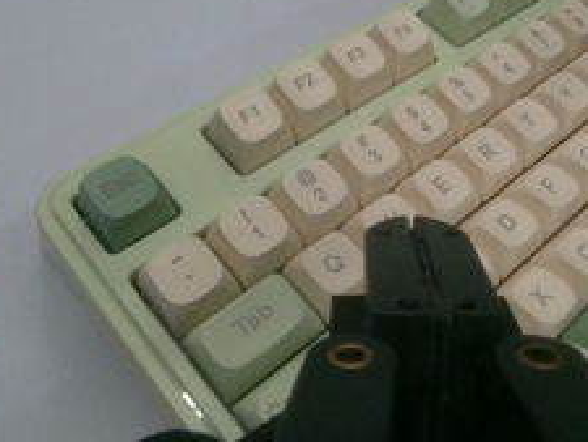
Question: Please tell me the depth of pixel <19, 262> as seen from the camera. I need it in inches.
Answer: 6.8

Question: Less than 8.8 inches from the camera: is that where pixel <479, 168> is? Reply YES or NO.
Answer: YES

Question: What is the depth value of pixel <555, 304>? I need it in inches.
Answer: 5.1

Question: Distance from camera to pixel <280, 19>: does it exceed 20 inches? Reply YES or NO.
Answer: NO

